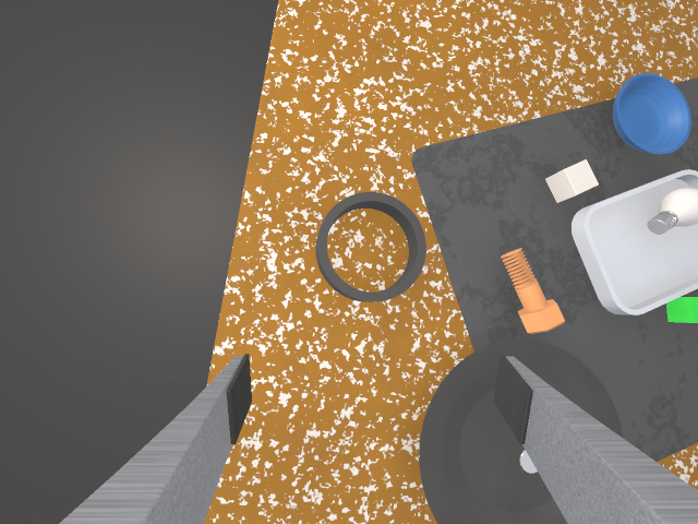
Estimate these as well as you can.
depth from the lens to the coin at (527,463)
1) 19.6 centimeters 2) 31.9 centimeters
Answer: 2)
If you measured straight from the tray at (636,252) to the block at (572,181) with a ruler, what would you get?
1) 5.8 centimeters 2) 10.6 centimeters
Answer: 2)
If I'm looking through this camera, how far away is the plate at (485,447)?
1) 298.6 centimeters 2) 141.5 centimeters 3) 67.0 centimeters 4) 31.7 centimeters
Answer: 4)
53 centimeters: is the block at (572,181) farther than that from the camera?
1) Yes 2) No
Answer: 2)
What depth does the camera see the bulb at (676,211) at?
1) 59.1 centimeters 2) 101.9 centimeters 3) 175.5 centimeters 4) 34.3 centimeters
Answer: 4)
